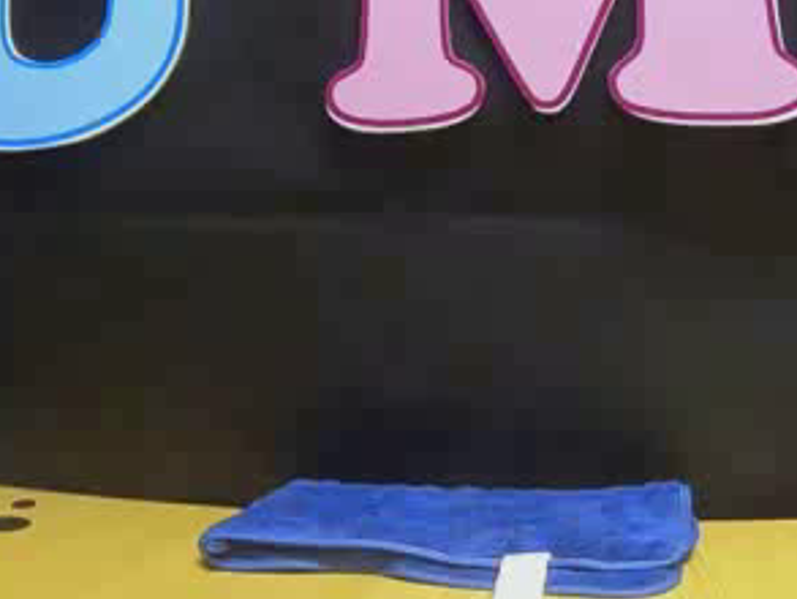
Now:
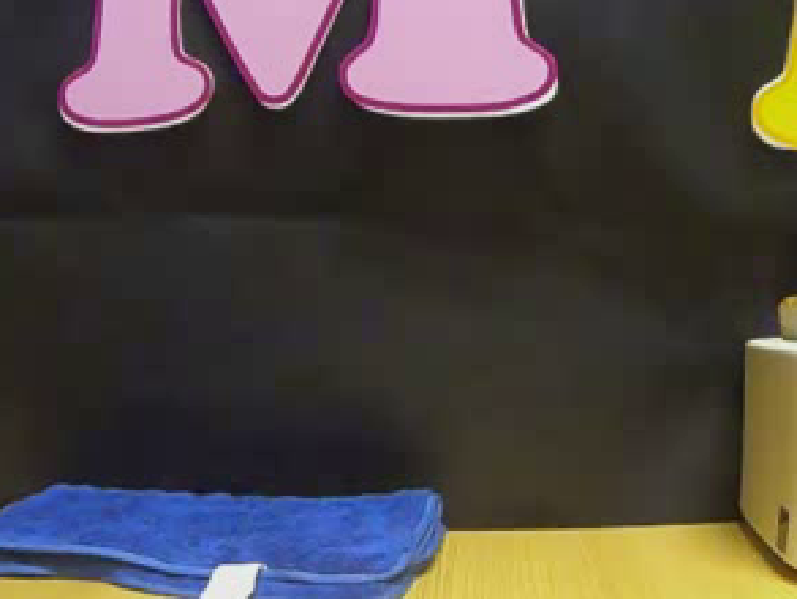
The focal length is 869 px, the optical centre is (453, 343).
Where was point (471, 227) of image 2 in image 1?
[731, 230]
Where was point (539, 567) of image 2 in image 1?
[793, 554]
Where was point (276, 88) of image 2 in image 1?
[547, 93]
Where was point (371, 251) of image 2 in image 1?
[636, 252]
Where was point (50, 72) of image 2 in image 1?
[312, 71]
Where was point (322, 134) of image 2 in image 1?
[587, 138]
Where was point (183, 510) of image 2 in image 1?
[440, 504]
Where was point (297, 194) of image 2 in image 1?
[562, 196]
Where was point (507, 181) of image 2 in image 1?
[758, 185]
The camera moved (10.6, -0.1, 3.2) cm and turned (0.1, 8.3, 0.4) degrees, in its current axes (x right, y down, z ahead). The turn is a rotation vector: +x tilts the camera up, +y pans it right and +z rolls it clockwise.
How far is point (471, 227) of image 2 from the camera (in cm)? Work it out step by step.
Match in image 1: (731, 230)
Lens distortion: too large to triangulate
Depth ≈ 64.3 cm
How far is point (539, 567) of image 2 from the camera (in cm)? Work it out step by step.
Match in image 1: (793, 554)
Lens distortion: too large to triangulate
Depth ≈ 60.6 cm
